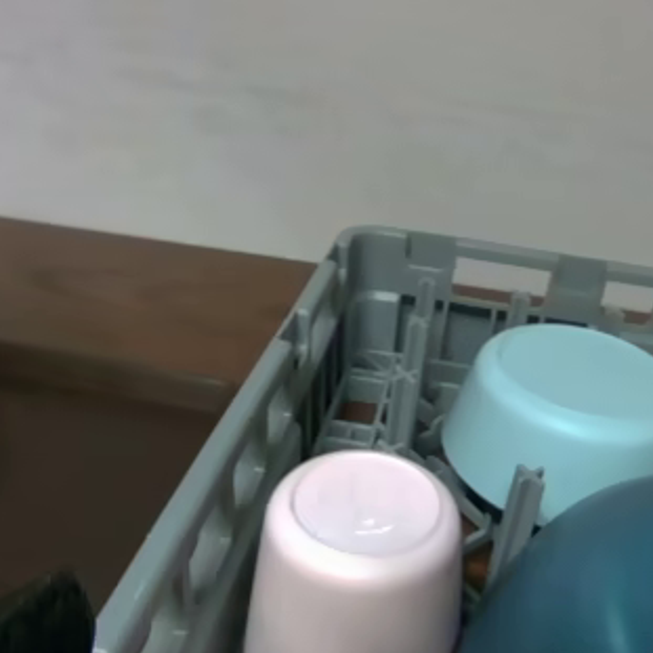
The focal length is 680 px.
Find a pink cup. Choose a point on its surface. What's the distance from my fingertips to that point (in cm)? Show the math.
Where the fingertips would meet: at (412, 625), depth ≈ 9.5 cm
Pink cup: at (357, 588), depth ≈ 18.0 cm
Forward = object depth - fingertip depth = 18.0 - 9.5 = 8.5 cm
Right of the fingertips ≈ -1.5 cm
Down from the fingertips ≈ 2.2 cm
Distance = √(forward² + right² + down²) = √(8.5² + (-1.5)² + 2.2²) = 8.9 cm
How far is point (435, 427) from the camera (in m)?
0.390
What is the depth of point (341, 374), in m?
0.422
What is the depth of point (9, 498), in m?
0.325
